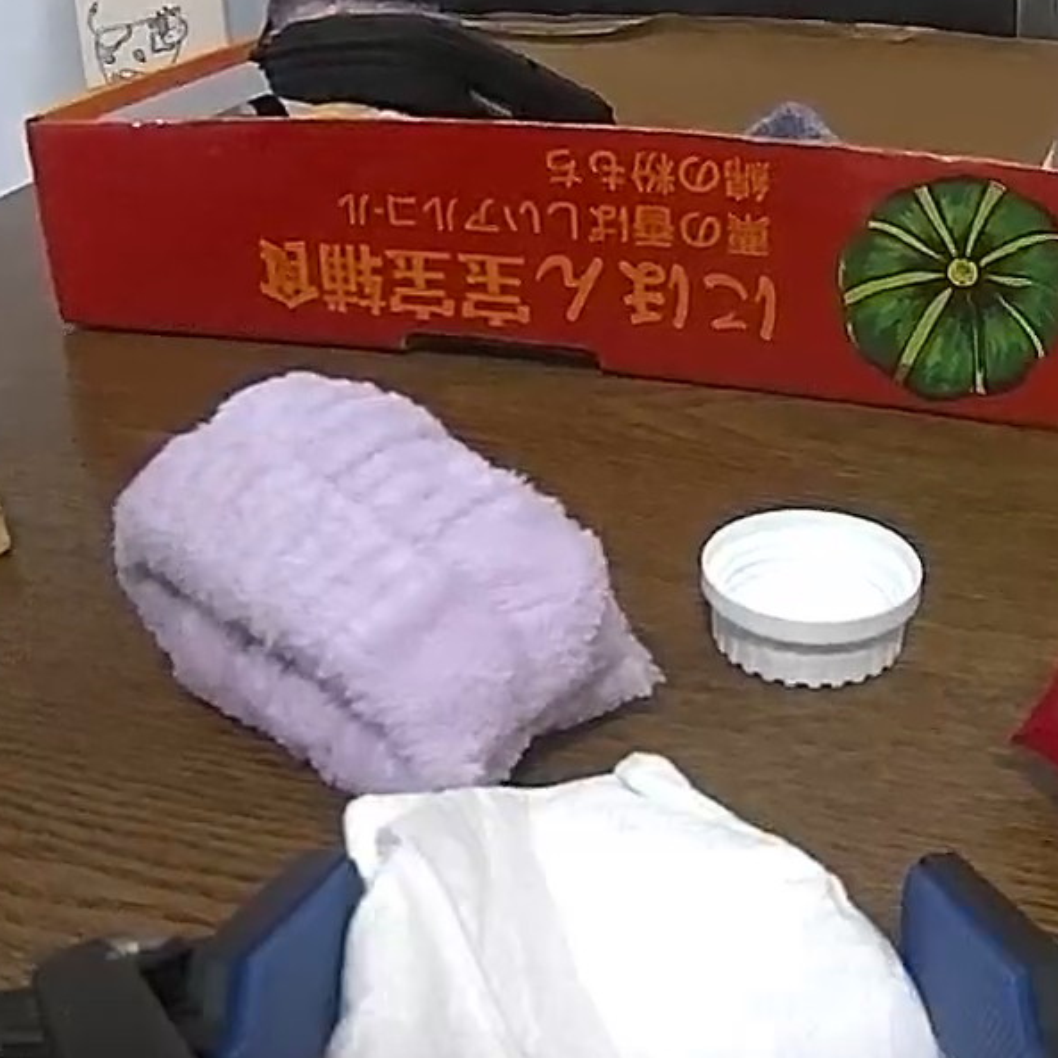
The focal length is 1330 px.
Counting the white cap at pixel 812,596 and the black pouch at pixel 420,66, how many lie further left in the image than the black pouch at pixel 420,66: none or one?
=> none
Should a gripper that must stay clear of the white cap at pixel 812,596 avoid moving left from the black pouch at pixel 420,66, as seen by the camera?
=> no
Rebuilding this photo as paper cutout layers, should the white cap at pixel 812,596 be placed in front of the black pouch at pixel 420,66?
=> yes
